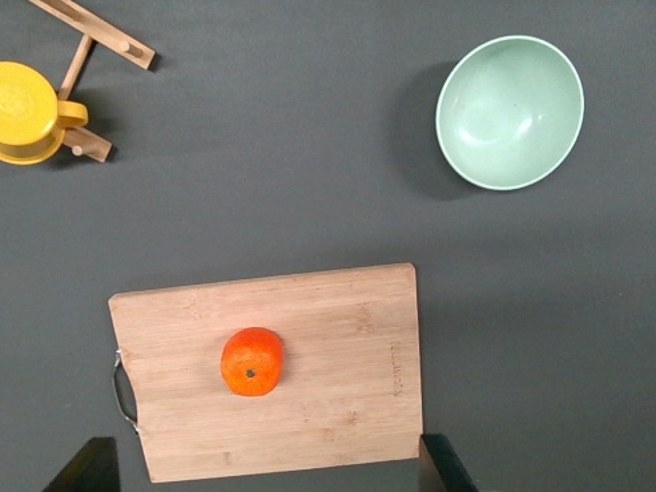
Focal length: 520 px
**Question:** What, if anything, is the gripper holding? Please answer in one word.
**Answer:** Nothing

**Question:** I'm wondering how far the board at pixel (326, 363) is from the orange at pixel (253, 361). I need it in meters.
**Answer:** 0.097m

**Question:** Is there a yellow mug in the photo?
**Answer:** Yes, there is.

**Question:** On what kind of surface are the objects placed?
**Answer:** The objects are placed on a plain, dark grey surface.

